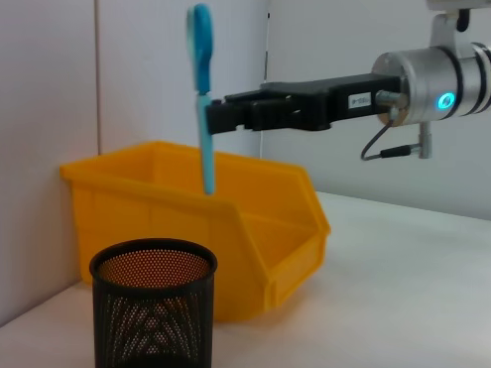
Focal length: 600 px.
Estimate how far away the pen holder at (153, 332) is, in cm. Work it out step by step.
Physical size ≈ 7.6 cm
Edges: (93, 333), (211, 333)
Apparent size = 211 − 93 = 118 px
Depth = focal length × physical size / apparent size = 600 × 7.6 / 118 = 38.6 cm
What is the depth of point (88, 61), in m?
0.558
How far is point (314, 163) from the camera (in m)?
0.968
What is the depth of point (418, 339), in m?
0.540
